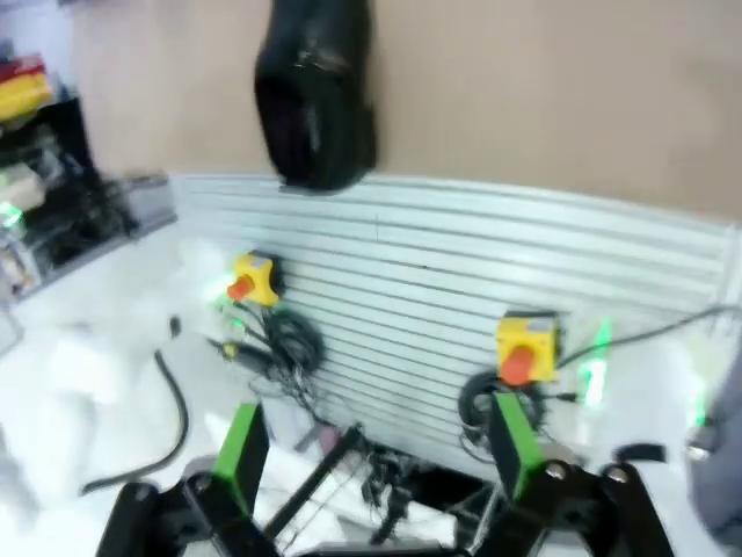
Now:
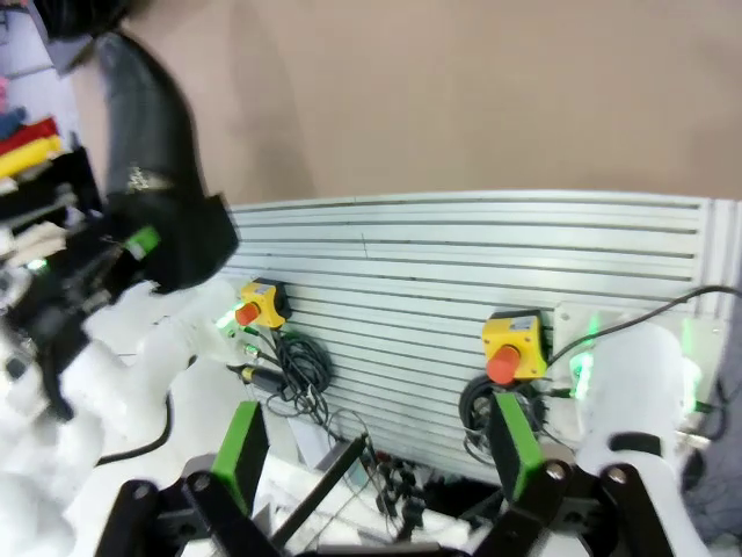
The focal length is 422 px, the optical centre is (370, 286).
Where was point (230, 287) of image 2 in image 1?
[222, 257]
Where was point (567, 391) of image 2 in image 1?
[574, 396]
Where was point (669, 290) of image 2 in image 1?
[686, 305]
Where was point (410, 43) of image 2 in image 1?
[473, 22]
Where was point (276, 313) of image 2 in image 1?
[270, 290]
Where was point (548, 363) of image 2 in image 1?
[557, 367]
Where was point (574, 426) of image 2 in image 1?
[574, 428]
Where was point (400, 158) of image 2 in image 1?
[444, 142]
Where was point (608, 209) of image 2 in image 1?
[637, 219]
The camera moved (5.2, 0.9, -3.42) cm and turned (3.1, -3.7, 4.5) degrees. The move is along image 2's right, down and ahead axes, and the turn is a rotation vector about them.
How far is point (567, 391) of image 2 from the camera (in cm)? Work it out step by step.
In image 1: (574, 396)
Lens distortion: too large to triangulate
Depth by eye ≈ 55.4 cm
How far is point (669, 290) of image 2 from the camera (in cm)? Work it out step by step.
In image 1: (686, 305)
Lens distortion: too large to triangulate
Depth by eye ≈ 42.7 cm
